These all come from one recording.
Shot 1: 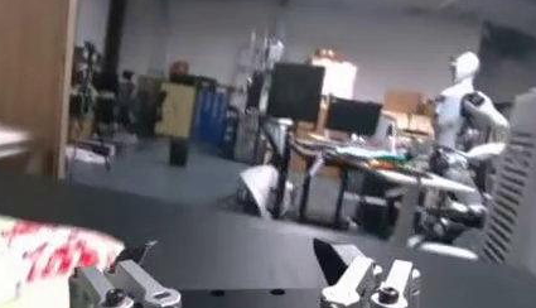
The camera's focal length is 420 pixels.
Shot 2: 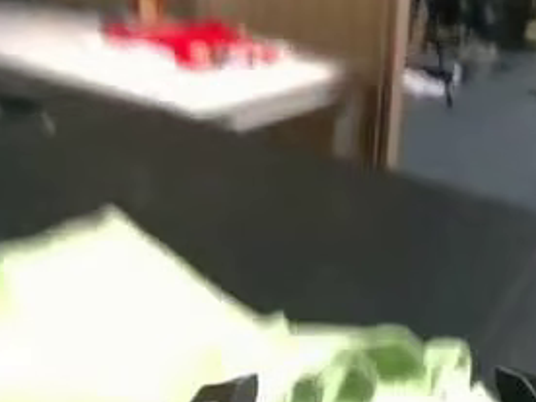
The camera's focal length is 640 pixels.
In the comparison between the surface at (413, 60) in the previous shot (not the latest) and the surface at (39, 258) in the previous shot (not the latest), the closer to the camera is the surface at (39, 258) in the previous shot (not the latest).
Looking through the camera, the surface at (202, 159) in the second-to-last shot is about 5.93 meters away.
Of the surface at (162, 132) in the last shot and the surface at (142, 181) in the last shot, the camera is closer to the surface at (142, 181) in the last shot.
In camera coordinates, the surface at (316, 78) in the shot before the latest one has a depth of 2.30 meters.
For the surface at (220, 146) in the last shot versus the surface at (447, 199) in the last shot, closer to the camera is the surface at (447, 199) in the last shot.
